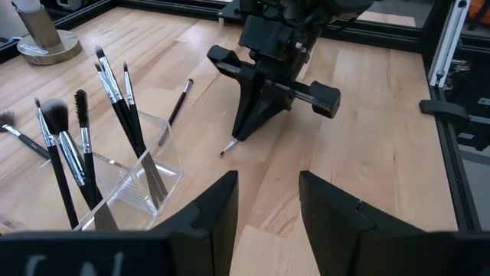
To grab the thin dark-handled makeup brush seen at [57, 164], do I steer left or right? Pretty sure it's left.
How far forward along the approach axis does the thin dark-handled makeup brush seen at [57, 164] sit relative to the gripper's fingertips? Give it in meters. Approx. 0.080 m.
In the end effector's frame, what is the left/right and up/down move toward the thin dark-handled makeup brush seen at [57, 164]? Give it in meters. The gripper should go 0.161 m left and 0.029 m down.
